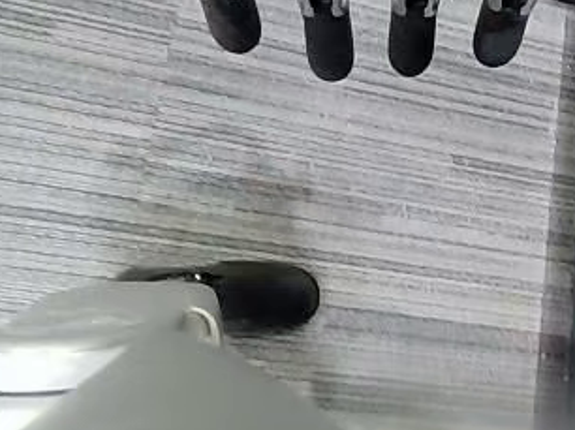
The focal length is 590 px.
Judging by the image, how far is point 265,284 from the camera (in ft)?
1.736

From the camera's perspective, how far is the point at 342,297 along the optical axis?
53.7 centimetres

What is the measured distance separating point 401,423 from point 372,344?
74 mm

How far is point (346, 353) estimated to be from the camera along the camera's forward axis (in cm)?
53.4

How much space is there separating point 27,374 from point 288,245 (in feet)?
1.022

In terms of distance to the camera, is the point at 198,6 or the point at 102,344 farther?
the point at 198,6

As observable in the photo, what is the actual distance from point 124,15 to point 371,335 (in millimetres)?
357

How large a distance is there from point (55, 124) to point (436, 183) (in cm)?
33.6

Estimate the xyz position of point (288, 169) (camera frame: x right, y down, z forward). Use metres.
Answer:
(0.002, -0.041, 0.540)

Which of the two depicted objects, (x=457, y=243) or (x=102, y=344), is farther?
(x=457, y=243)

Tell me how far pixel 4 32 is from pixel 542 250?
0.518m

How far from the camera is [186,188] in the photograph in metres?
0.535

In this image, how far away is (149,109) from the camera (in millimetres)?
537

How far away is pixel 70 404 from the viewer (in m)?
0.178

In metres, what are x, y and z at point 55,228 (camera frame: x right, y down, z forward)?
(-0.187, 0.009, 0.530)

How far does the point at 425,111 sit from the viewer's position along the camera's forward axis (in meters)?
0.551

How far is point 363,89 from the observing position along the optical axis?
1.798ft

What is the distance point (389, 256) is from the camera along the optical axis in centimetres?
54.1

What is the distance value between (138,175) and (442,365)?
12.58 inches

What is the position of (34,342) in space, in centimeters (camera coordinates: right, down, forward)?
(-9.5, 4.8, 25.2)
